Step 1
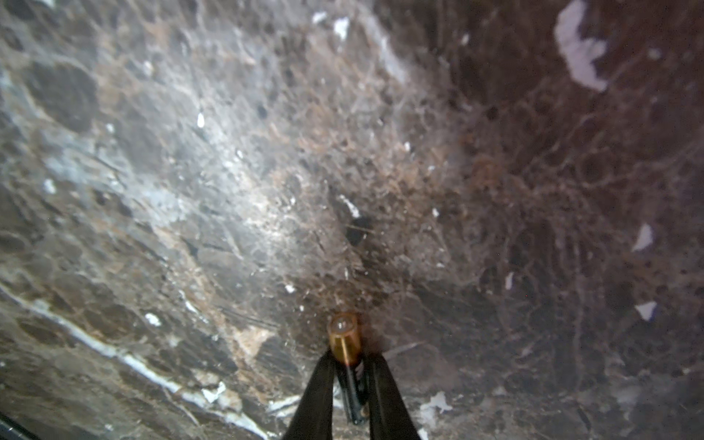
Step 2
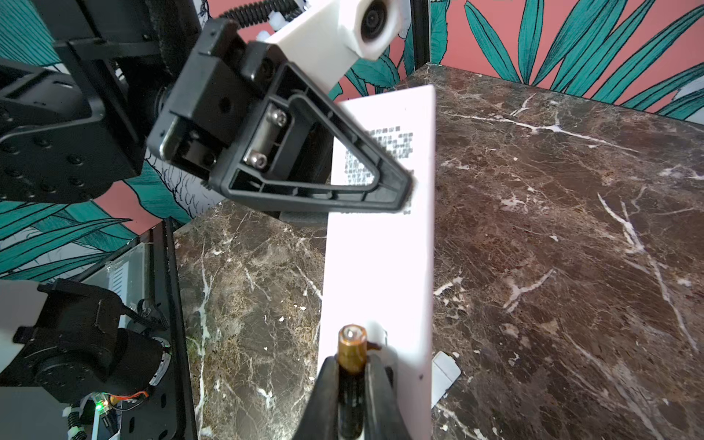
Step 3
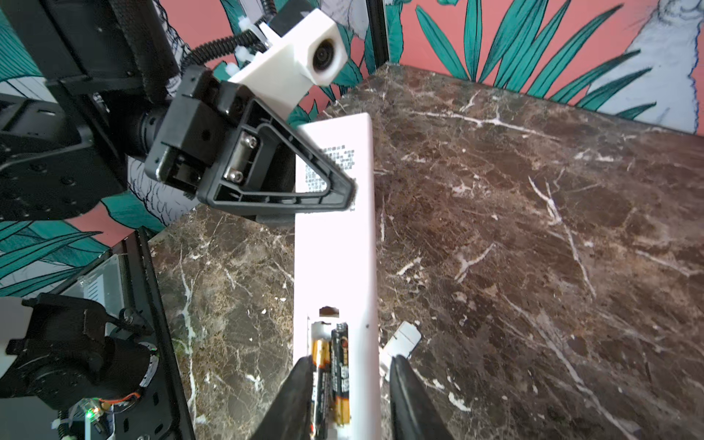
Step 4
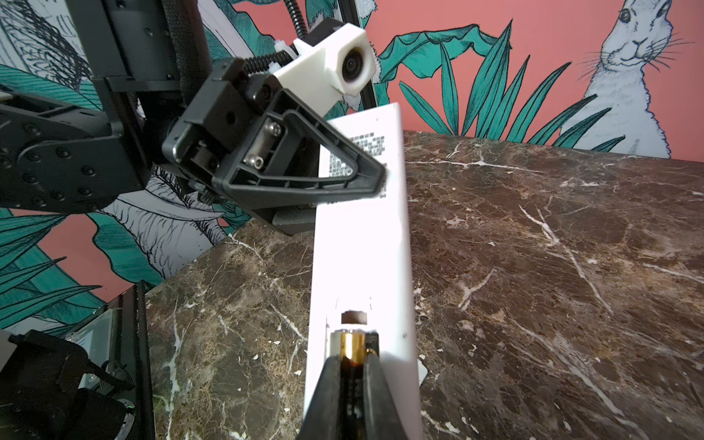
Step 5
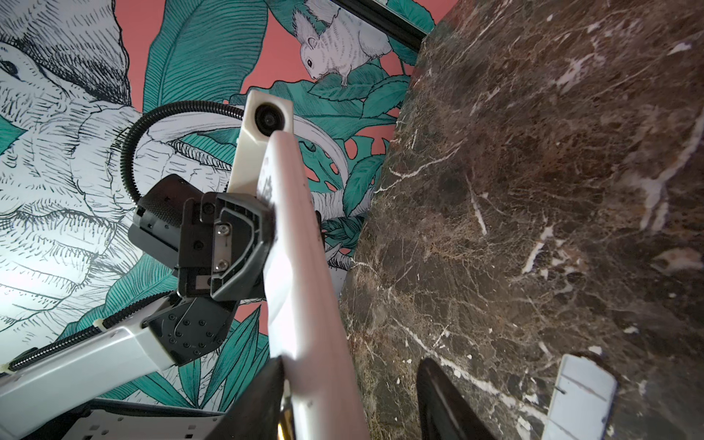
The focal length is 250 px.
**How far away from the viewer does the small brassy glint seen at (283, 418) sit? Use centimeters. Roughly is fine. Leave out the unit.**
9

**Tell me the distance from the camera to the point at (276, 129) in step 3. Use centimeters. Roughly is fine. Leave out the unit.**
15

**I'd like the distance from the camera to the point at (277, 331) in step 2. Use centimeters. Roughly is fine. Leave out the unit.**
32

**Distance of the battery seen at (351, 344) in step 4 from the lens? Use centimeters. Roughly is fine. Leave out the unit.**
9

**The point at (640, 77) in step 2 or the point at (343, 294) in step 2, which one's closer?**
point at (343, 294) in step 2

